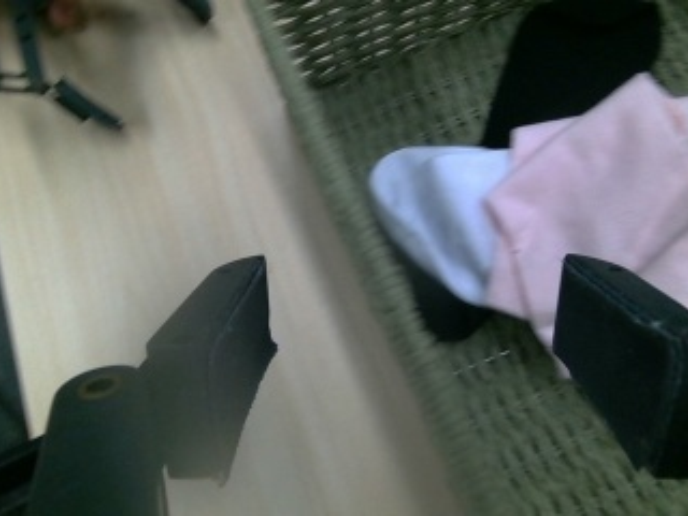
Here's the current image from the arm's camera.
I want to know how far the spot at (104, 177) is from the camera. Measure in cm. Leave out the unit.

30.0

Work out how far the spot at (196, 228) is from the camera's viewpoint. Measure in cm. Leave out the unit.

28.0

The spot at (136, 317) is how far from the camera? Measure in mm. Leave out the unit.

269

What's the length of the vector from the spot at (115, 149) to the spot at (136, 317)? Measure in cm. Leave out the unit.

11.2

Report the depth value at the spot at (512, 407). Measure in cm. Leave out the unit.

22.2

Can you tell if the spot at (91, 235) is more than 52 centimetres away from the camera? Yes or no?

no

